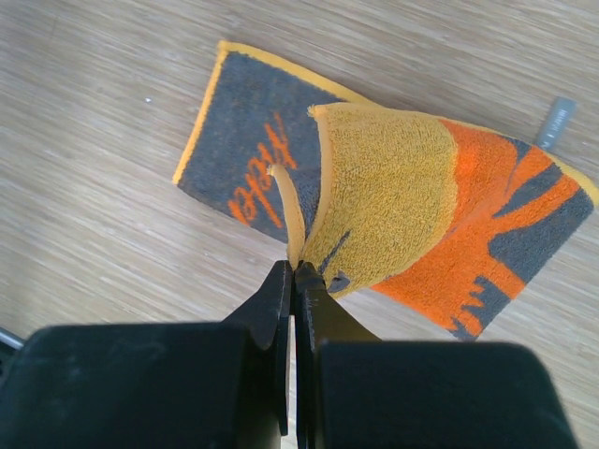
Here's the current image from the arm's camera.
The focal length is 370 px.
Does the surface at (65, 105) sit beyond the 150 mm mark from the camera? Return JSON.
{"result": true}
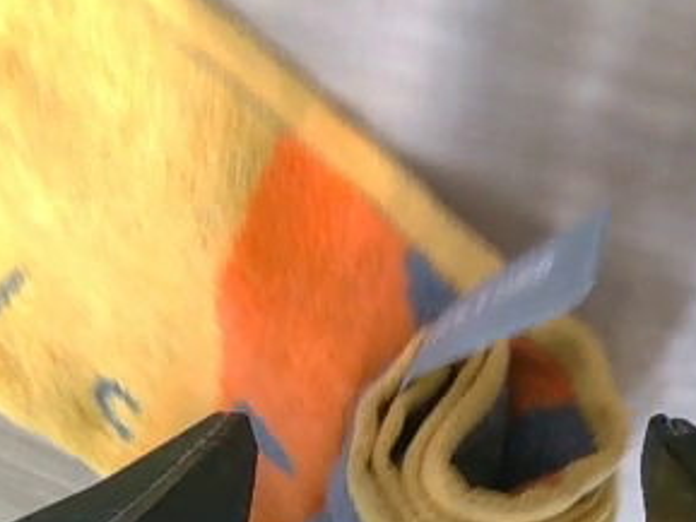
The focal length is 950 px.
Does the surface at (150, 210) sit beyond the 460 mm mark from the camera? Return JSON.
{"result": false}
